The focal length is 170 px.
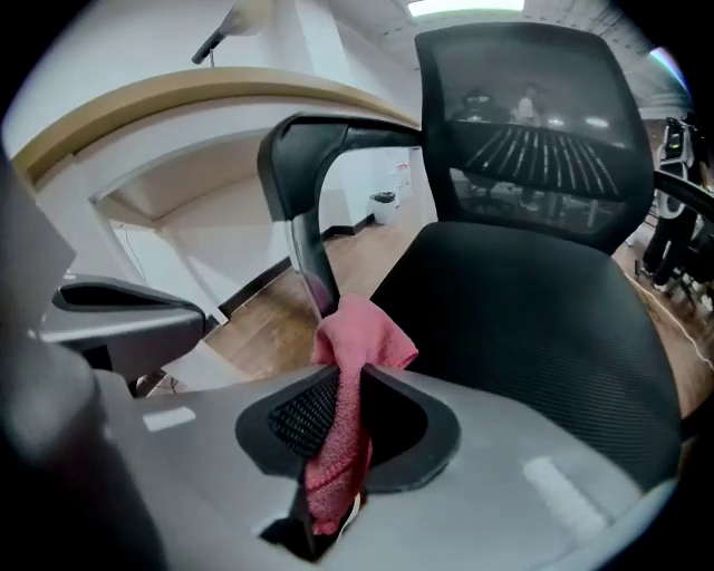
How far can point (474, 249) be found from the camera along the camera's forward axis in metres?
0.27

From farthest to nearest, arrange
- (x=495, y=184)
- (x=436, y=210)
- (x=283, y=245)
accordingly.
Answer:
1. (x=283, y=245)
2. (x=436, y=210)
3. (x=495, y=184)

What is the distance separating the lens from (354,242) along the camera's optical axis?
1460 millimetres

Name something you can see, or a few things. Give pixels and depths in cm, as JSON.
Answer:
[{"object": "red cloth", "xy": [348, 363], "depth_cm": 10.2}]

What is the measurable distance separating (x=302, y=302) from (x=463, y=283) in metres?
0.88

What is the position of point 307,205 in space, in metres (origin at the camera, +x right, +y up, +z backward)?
(-0.035, 0.058, -0.117)

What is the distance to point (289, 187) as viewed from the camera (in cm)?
10.2

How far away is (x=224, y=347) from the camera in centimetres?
78.8

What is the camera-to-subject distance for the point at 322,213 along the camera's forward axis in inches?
60.27

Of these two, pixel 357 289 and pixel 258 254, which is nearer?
pixel 357 289

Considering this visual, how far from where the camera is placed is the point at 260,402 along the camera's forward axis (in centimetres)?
5.0

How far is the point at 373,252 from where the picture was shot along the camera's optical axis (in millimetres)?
1263

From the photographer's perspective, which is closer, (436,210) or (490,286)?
(490,286)

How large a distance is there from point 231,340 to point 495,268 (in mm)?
1164

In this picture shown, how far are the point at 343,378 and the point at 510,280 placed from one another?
26.2 centimetres

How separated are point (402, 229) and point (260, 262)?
1.23 metres

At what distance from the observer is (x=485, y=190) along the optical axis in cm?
26.5

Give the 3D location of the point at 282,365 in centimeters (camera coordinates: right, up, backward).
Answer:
(-31.2, -35.7, -66.0)
